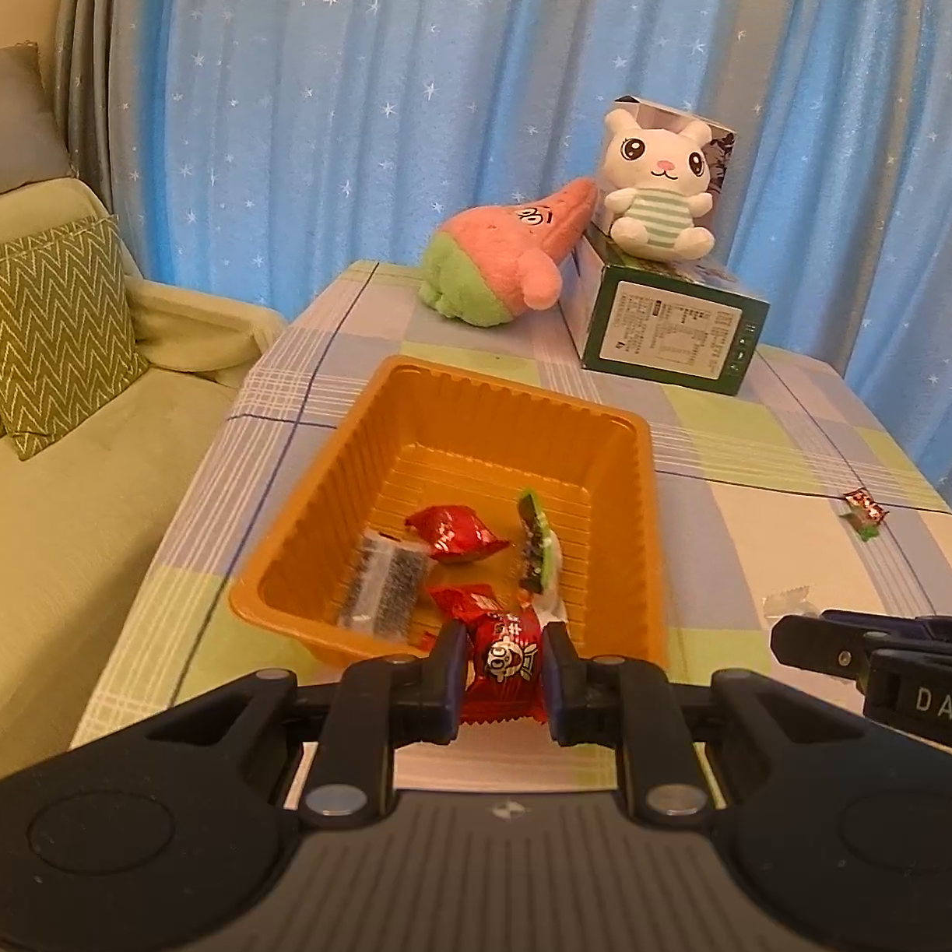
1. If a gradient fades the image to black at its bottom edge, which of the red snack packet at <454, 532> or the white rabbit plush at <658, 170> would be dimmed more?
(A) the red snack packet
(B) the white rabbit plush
(A) the red snack packet
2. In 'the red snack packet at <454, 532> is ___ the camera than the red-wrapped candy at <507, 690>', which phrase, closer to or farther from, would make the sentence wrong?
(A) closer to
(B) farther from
(A) closer to
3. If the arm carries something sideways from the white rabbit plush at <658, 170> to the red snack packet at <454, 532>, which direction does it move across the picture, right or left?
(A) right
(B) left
(B) left
